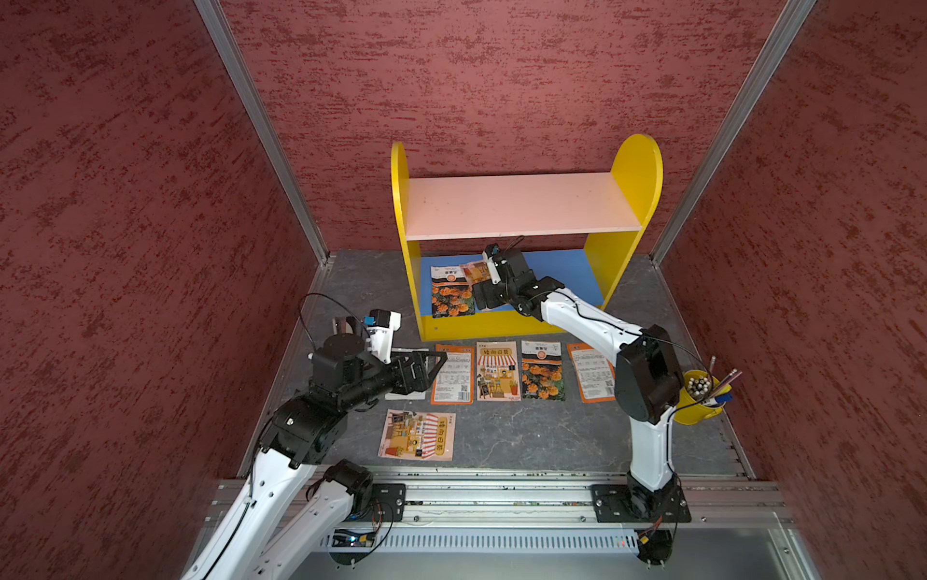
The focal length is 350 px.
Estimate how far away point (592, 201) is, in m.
0.780
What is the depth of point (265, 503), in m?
0.423
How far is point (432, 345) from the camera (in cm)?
100.2
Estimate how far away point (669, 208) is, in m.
1.122
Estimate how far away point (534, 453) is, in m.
0.825
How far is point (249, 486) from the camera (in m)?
0.430
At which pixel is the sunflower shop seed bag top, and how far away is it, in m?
(498, 363), 0.966 m
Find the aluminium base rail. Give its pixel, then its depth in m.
(377, 504), 0.746 m
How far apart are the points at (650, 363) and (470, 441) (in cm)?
46.9
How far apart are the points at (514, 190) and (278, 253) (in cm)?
69.6
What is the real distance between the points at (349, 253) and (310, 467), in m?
0.893
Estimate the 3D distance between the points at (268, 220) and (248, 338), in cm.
31.9
